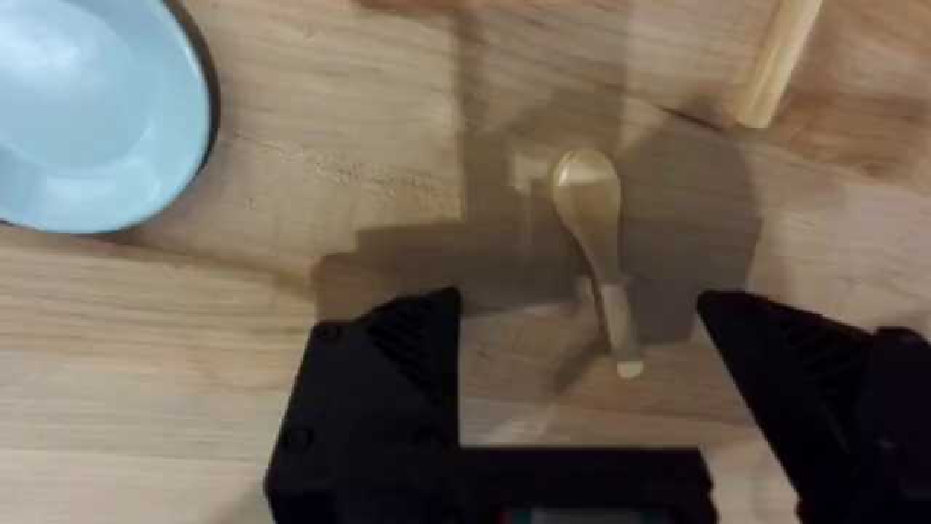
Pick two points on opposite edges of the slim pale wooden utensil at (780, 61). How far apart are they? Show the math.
True span ≈ 1.3 cm
Endpoints: (761, 53), (794, 67)
Apparent span = √((794 - 761)² + (67 - 53)²) = 36 px
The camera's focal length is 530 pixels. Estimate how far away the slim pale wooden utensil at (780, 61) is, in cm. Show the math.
Depth = focal length · true span / apparent span = 530 · 1.3 / 36 = 19.1 cm
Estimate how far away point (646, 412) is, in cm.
26.2
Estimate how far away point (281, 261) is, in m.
0.18
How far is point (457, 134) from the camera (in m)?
0.18
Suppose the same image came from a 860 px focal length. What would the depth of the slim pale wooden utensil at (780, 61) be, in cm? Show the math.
Depth = focal length · true span / apparent span = 860 · 1.3 / 36 = 31.1 cm
